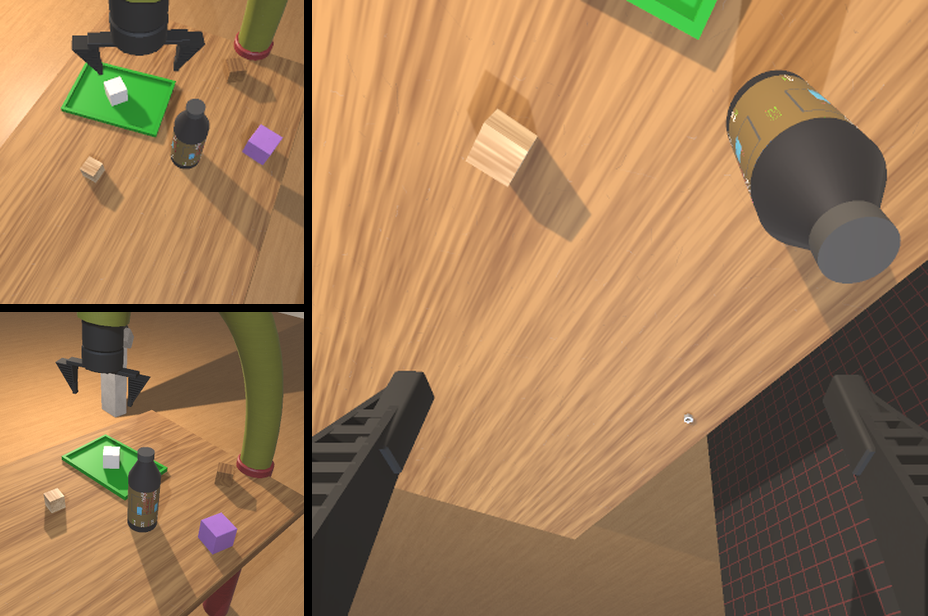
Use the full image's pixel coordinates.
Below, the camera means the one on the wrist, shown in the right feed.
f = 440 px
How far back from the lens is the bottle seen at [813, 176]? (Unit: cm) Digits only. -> 18.0
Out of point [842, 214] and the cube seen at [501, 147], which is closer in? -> point [842, 214]
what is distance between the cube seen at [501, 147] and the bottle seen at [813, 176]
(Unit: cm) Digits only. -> 19.9
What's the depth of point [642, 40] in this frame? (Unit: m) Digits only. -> 0.271
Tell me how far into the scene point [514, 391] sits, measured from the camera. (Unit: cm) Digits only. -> 49.8
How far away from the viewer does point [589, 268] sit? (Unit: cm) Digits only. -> 38.4
